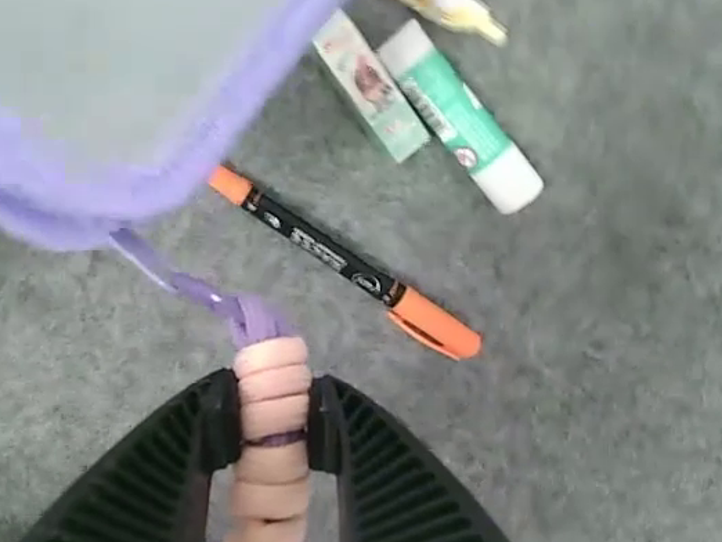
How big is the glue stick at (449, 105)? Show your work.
Physical size ≈ 8.3 cm
Endpoints: (393, 36), (527, 203)
Size in pixels = √((527 − 393)² + (203 − 36)²) = 214 px
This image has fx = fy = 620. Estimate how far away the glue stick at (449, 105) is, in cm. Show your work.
Depth = focal length × physical size / size in pixels = 620 × 8.3 / 214 = 24.0 cm
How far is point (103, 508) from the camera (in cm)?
9.0
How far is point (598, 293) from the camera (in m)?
0.276
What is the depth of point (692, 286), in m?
0.281
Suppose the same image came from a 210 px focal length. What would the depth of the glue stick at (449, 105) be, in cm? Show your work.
Depth = focal length × physical size / size in pixels = 210 × 8.3 / 214 = 8.1 cm
